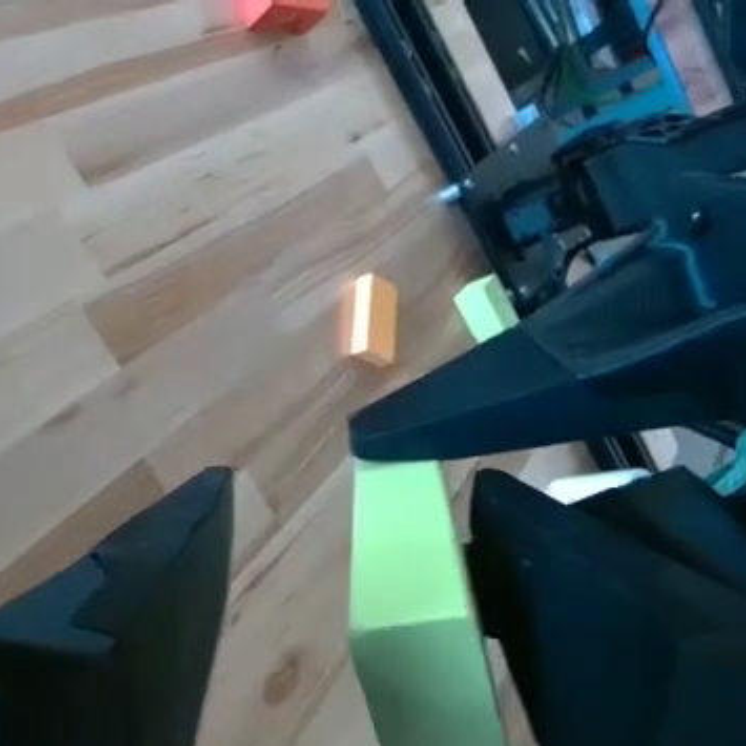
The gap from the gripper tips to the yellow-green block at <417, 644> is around 4 cm.
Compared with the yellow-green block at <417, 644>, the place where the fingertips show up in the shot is higher.
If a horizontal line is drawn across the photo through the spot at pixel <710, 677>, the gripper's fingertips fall above it.
